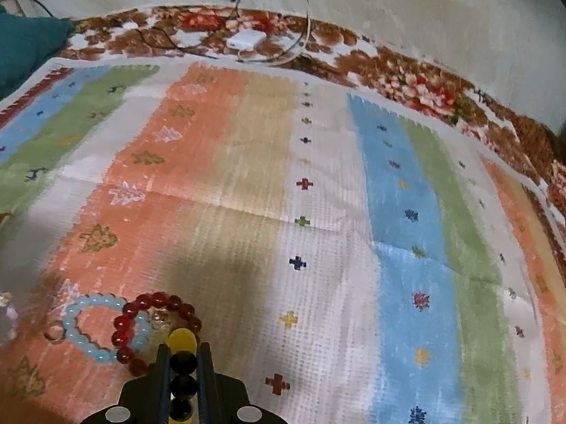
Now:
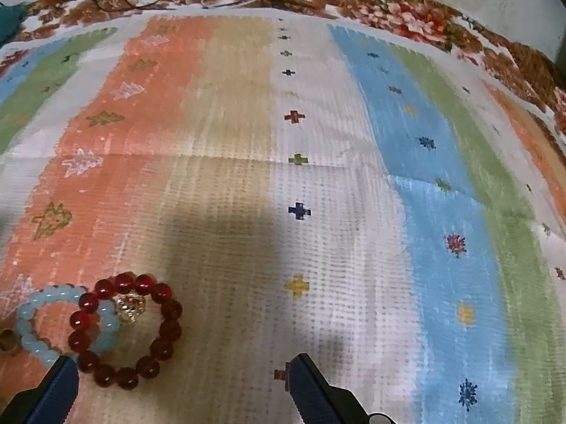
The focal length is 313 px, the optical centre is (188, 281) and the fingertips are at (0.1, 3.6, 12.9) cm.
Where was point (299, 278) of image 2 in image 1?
[291, 313]
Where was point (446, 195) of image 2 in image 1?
[420, 260]
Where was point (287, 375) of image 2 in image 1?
[274, 382]
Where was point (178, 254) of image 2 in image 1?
[201, 284]
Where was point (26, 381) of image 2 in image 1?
[64, 366]
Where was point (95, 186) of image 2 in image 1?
[137, 218]
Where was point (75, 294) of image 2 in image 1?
[117, 303]
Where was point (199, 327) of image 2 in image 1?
[212, 341]
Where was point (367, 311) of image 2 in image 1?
[340, 343]
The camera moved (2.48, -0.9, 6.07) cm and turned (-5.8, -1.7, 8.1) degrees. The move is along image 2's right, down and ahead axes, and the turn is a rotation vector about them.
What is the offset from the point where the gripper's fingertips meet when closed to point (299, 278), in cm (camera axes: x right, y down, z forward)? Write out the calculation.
Same point in image 1: (291, 313)
Lens distortion: too large to triangulate
Depth: about 19.0 cm
Right of the camera: about 7.1 cm
Down from the camera: about -0.2 cm
Offset = (right, down, depth) - fingertips = (7.1, -0.2, 19.0) - (0.1, 3.6, 12.9) = (7.0, -3.8, 6.1) cm
If I closed now, would that point be between the fingertips? no
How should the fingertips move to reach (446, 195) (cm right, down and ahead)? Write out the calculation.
Same point in image 1: (420, 260)
Lens distortion: too large to triangulate
Depth: about 20.0 cm
Right of the camera: about 23.2 cm
Down from the camera: about -7.8 cm
Offset = (right, down, depth) - fingertips = (23.2, -7.8, 20.0) - (0.1, 3.6, 12.9) = (23.1, -11.4, 7.1) cm
If I closed now, would that point be between the fingertips? no
